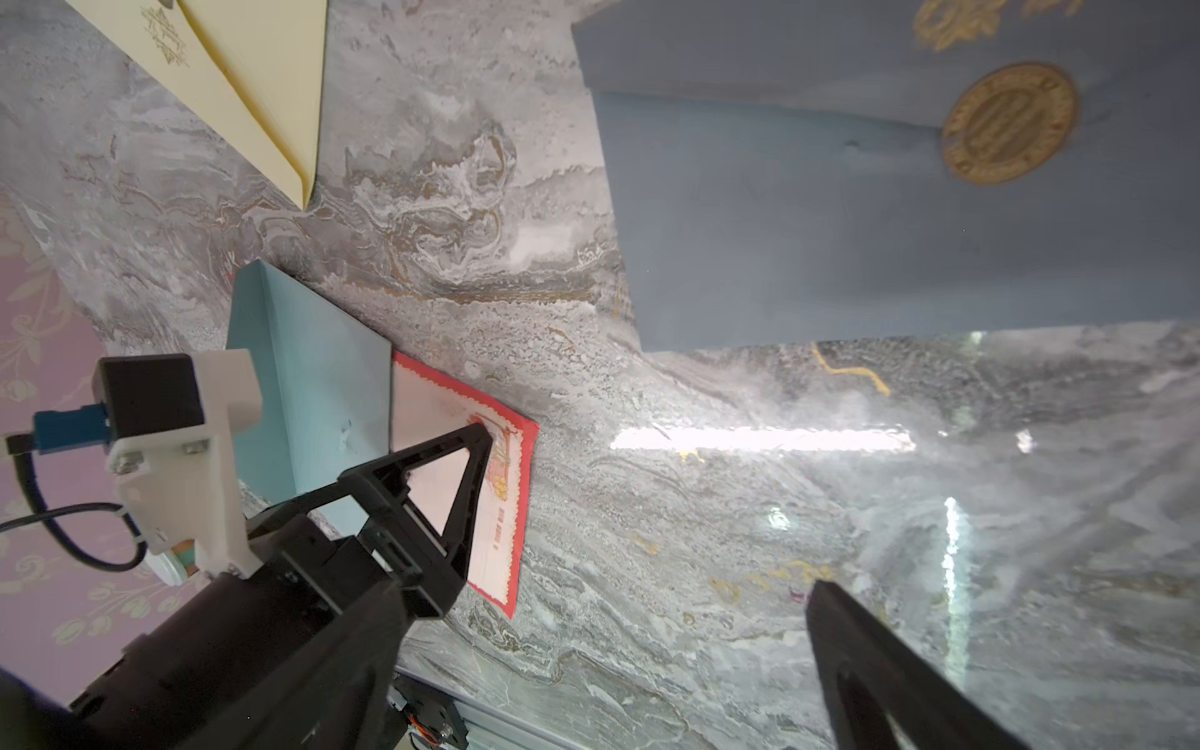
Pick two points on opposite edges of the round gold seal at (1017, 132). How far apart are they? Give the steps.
Actual size ~ 2.5 cm
Edges: (979, 81), (1040, 164)
Size in the image = sqrt((1040 - 979)**2 + (164 - 81)**2) = 103 px
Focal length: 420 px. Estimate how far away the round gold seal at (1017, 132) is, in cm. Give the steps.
Distance = focal length * actual size / size in the image = 420 * 2.5 / 103 = 10.2 cm
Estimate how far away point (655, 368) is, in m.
0.178
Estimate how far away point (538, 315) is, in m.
0.194
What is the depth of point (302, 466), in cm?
36.3
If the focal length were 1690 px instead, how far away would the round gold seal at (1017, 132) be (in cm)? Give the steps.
Distance = focal length * actual size / size in the image = 1690 * 2.5 / 103 = 41.0 cm
